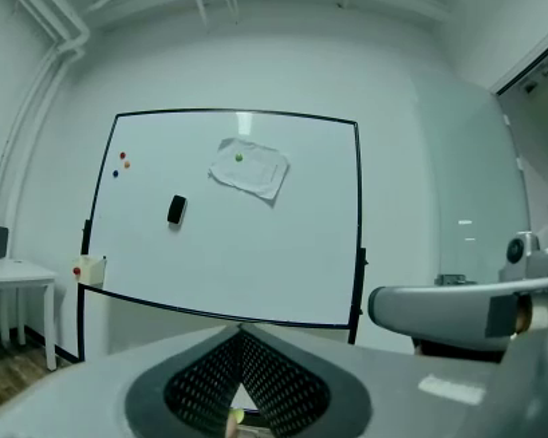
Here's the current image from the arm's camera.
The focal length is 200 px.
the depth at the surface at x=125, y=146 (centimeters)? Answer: 78.1
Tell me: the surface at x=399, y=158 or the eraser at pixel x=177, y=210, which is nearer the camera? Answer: eraser at pixel x=177, y=210
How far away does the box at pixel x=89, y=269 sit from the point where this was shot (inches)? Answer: 23.2
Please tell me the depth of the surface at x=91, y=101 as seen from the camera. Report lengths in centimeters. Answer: 122.2
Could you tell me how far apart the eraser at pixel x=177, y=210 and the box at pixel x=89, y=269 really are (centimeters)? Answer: 45.4
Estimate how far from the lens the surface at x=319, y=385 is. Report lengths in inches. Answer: 2.3
